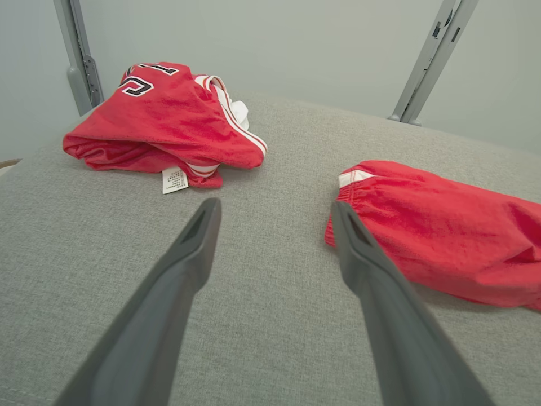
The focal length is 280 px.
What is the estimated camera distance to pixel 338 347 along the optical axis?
0.666 ft

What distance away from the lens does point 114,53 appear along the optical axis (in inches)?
32.35

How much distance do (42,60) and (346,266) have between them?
86.6 cm

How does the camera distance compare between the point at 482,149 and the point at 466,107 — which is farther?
the point at 466,107

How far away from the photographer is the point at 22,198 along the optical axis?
0.820ft

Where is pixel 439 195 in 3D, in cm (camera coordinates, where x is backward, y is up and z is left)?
(-22.3, 0.6, -13.8)

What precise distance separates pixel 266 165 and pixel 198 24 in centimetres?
65.5

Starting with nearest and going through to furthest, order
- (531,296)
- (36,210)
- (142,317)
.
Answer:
1. (142,317)
2. (531,296)
3. (36,210)

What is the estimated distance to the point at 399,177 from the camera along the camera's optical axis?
0.808ft

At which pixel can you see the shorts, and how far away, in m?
[470, 237], 0.204 m

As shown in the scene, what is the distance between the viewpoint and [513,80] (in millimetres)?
739

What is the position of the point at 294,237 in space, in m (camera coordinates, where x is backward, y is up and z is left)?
(-0.256, -0.032, -0.022)

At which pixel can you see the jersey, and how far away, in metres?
(167,121), 0.254 metres

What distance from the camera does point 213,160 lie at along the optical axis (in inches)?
10.33

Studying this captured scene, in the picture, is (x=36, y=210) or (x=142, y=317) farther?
(x=36, y=210)

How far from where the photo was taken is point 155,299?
6.6cm

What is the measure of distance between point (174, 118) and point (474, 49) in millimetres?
850

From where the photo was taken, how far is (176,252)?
79mm

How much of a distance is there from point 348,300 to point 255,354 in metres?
0.084
